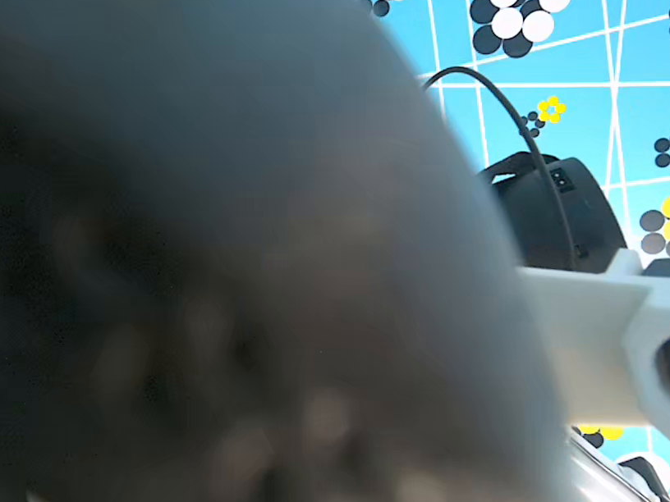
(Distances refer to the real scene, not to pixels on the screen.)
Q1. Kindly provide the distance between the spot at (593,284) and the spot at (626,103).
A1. 0.72 meters

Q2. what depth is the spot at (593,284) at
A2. 0.17 meters

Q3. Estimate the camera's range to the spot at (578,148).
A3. 0.82 meters

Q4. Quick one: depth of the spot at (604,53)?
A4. 0.78 meters

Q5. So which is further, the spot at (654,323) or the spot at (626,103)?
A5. the spot at (626,103)

